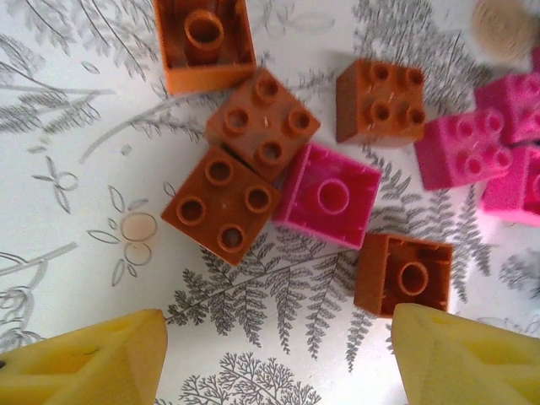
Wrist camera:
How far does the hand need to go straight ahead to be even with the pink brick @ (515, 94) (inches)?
3.5
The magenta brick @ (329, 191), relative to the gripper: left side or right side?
right
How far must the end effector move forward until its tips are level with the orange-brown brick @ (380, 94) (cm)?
6.9
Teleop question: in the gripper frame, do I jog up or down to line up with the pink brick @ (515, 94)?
up
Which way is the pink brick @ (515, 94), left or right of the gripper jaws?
right
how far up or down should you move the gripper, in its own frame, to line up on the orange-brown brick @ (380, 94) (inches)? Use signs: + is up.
2.1
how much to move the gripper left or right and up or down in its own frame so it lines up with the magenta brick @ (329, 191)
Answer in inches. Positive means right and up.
(0.8, 0.8)
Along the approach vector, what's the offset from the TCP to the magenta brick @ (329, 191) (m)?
0.045
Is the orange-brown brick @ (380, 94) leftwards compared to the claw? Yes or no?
No
